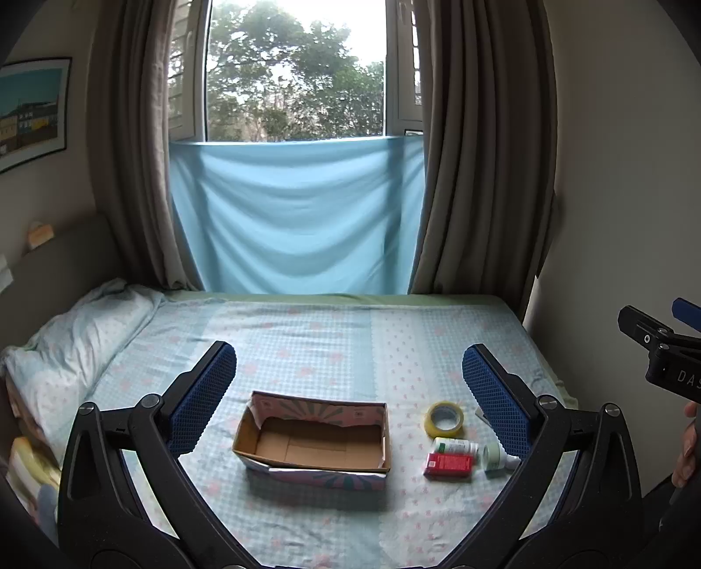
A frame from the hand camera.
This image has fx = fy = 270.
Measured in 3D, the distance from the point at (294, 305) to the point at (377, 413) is 608 millimetres.
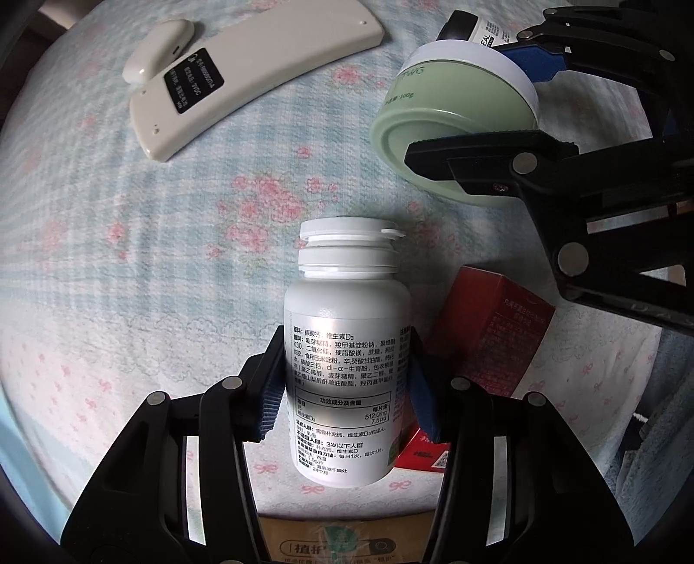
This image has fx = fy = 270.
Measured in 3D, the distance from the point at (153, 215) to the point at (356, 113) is 127 millimetres.
